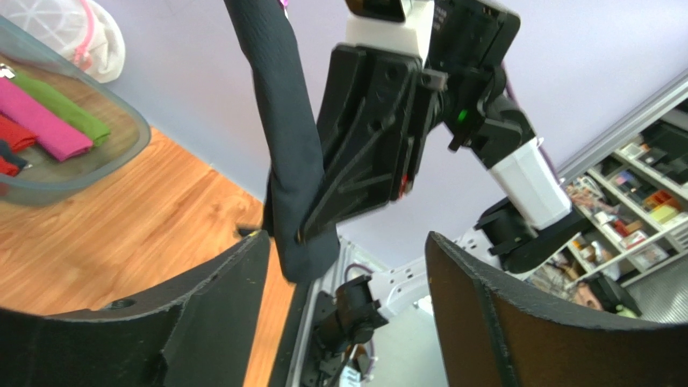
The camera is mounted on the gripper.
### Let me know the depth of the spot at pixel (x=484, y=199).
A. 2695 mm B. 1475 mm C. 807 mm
C

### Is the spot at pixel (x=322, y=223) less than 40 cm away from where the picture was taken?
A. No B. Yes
B

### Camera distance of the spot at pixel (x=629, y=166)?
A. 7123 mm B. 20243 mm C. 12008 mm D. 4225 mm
D

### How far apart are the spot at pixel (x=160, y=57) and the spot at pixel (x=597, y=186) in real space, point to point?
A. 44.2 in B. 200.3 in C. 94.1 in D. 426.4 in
B

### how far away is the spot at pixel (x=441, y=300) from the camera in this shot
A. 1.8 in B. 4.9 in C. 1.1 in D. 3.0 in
B

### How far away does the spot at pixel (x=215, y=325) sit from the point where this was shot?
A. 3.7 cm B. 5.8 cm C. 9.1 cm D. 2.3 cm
C

